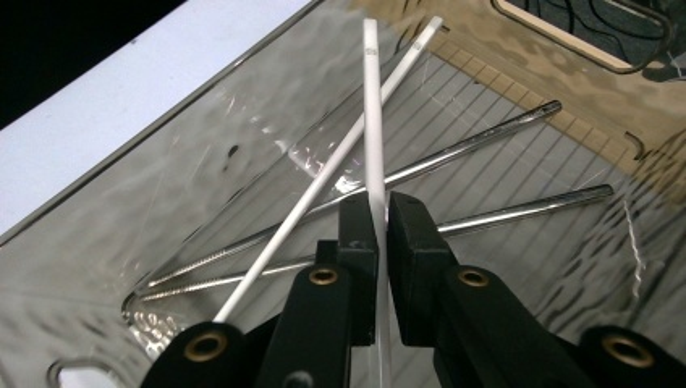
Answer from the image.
What's the straight distance from the spot at (x=26, y=282) over to the spot at (x=186, y=59)? (in mm) A rough figure will do. Leave out the unit.

170

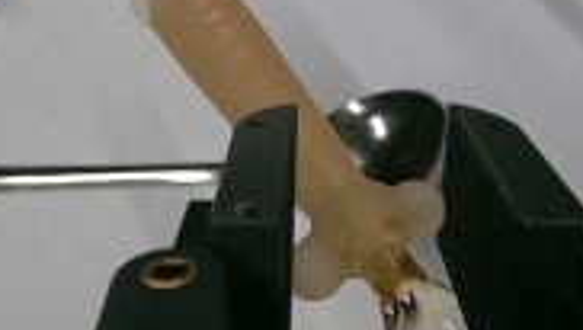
What's the straight distance from the translucent handle at (x=248, y=68) over to the spot at (x=510, y=43)? (in mm) A rough figure will do. Leave out the unit.

128

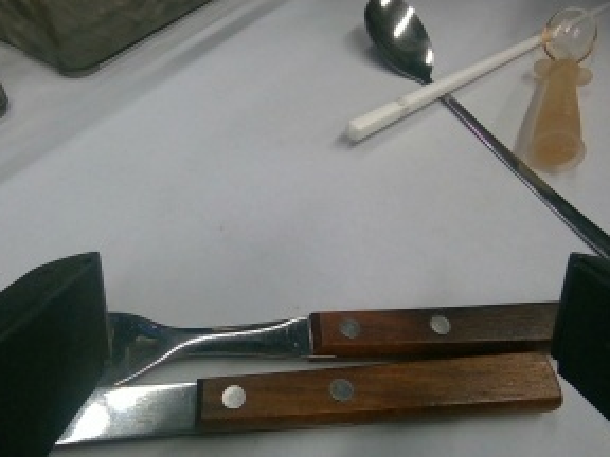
What's the straight distance from the fork at (x=263, y=333) over to the spot at (x=312, y=204)? (in mm) A rough figure will do. Leave out the unit.

58

